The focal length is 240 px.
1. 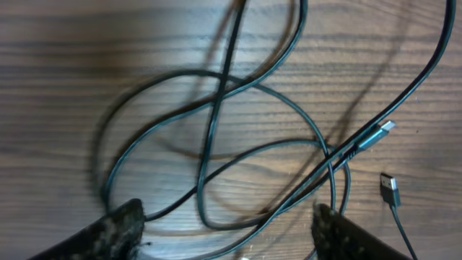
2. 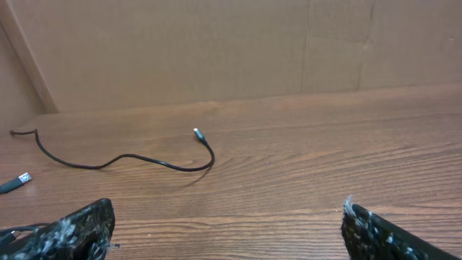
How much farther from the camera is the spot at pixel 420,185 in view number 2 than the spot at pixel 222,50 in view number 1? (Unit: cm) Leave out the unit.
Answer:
16.2
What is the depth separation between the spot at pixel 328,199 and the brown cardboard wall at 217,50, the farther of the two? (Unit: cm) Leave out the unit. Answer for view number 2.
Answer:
26.1
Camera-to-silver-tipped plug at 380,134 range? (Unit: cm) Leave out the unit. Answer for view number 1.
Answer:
17.2
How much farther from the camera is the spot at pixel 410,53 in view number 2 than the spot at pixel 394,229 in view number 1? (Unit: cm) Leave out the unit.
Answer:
30.8
